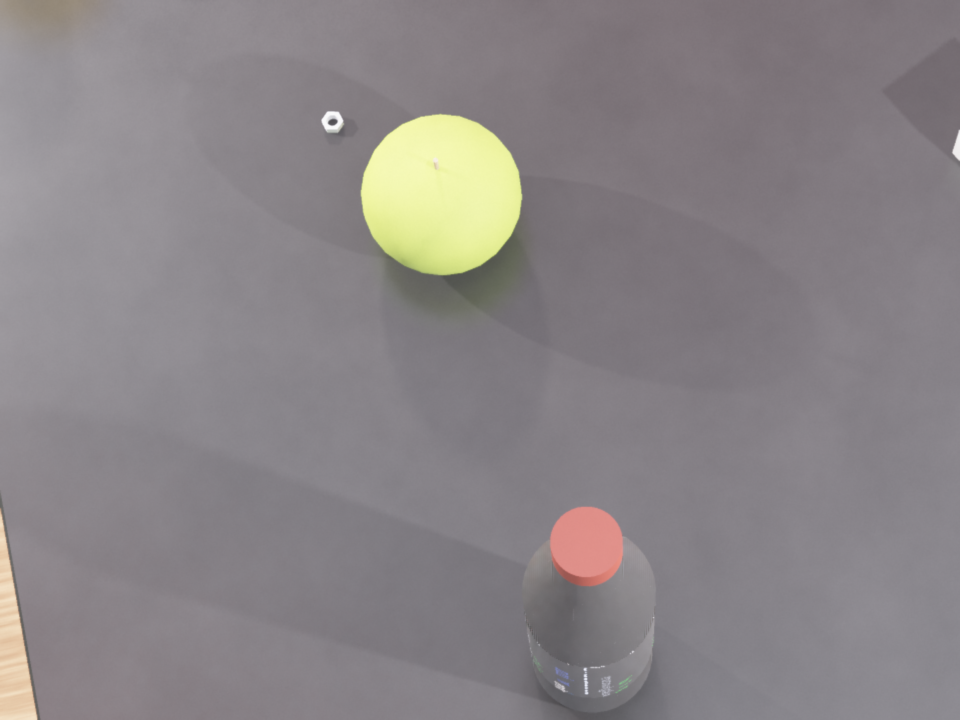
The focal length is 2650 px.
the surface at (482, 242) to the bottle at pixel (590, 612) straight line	0.8 feet
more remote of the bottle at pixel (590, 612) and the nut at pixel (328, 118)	the nut
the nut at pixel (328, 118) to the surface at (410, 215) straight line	0.4 feet
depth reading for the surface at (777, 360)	4.5 feet
